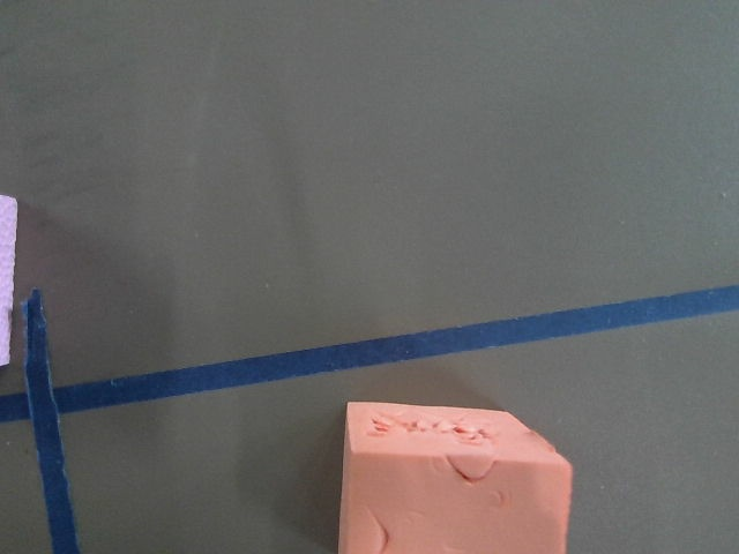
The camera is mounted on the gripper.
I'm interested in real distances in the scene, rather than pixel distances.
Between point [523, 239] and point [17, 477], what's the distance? 20.7 centimeters.
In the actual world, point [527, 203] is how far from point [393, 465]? 11.4 centimeters.
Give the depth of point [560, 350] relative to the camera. 20.6 centimeters.
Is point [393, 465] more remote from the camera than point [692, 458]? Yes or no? No.
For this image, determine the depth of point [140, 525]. 19.6 centimeters.
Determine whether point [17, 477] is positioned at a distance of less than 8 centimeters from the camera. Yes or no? No.
